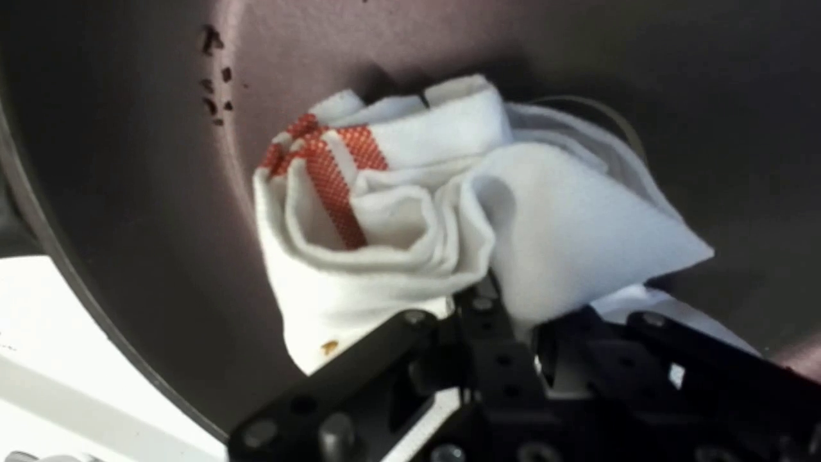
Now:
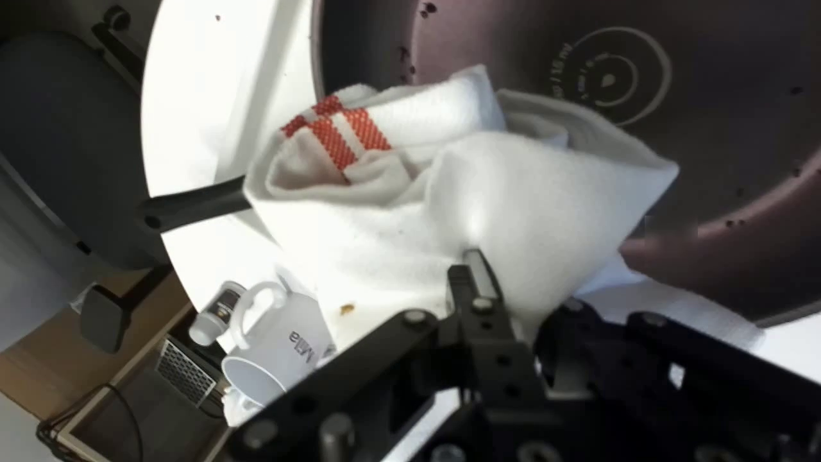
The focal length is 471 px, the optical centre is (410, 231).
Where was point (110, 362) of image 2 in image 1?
out of view
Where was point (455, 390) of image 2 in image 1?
moved
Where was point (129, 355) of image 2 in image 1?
out of view
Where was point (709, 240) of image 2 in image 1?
hidden
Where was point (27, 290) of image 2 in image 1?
out of view
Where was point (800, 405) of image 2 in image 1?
on the gripper
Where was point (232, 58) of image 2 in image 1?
out of view
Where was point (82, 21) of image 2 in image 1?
out of view
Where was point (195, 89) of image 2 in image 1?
out of view
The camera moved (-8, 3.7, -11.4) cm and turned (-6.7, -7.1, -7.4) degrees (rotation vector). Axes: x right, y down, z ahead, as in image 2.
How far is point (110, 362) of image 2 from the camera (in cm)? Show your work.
Match in image 1: out of view, so can't triangulate
Depth by eye ≈ 160.6 cm
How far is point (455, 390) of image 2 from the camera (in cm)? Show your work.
Match in image 1: it moved, so can't triangulate
Depth by eye ≈ 12.5 cm
